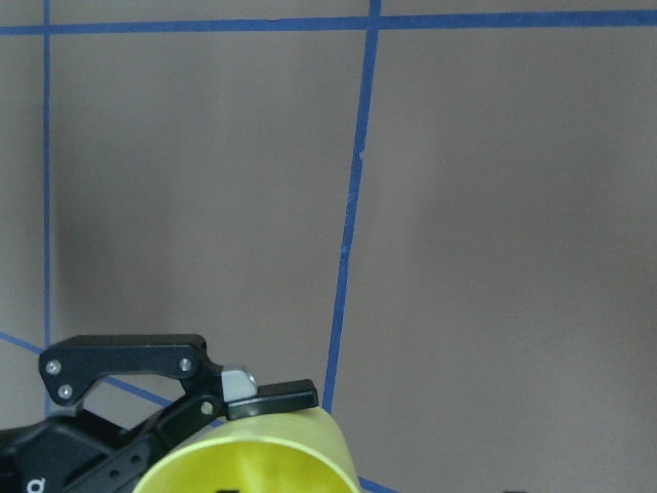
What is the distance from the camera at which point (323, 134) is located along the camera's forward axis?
408mm

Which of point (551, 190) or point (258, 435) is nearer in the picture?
point (258, 435)

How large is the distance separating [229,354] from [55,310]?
27.1 centimetres

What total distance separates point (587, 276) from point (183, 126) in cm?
38.3

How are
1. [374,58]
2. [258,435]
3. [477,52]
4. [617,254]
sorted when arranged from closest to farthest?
[258,435] → [617,254] → [477,52] → [374,58]

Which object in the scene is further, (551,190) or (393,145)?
(393,145)

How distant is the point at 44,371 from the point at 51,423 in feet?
0.077

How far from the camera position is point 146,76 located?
0.485m

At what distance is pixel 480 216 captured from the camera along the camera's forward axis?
0.361 metres

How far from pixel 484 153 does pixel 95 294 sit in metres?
0.461

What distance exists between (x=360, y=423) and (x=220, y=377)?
0.261 meters

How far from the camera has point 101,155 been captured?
0.528m

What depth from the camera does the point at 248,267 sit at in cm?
46.0

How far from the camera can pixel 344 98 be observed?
0.396m

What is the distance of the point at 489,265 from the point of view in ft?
1.190

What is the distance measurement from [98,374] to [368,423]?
28.4cm

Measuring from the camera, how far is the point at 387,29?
1.225 ft

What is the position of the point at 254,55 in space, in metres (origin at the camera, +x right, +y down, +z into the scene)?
(-0.067, -0.171, 0.428)

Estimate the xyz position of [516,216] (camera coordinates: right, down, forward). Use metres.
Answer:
(0.139, -0.021, 0.350)

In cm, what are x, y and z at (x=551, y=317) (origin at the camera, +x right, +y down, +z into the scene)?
(16.4, 5.4, 34.8)

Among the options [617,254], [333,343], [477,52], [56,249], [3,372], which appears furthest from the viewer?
[3,372]

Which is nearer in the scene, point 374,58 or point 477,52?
point 477,52

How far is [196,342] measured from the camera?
203 mm
